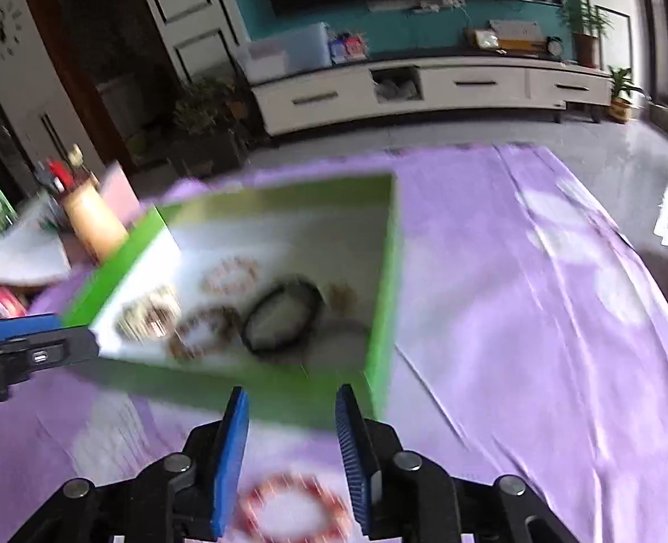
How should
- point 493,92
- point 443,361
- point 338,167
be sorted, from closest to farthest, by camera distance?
point 443,361
point 338,167
point 493,92

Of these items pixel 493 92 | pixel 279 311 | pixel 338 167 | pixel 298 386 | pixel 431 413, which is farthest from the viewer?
pixel 493 92

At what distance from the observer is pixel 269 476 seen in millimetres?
190

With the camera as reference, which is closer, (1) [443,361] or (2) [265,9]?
(1) [443,361]

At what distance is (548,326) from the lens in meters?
0.229

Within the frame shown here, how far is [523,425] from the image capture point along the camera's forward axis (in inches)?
7.14

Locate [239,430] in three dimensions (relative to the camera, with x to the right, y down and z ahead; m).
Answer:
(-0.028, 0.048, 0.095)

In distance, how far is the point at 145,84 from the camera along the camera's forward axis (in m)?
2.806

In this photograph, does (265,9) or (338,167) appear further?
(265,9)

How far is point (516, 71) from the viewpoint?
1409 mm

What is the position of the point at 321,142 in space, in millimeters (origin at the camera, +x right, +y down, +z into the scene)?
(-52, -685, 1770)

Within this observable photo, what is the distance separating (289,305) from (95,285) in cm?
19.1

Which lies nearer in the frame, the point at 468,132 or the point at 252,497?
the point at 252,497

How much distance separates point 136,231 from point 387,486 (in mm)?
363

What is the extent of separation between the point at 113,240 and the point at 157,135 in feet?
10.515

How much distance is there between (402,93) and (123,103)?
8.197 ft

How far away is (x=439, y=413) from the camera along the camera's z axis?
20.2 cm

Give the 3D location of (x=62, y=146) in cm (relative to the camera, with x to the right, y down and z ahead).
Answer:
(-211.4, -108.3, 205.9)

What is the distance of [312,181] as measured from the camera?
313 millimetres

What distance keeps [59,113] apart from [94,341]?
2.881 metres

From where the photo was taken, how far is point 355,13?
1555mm

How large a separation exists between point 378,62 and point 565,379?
1.697 meters

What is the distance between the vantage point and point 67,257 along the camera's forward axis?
16.87 inches
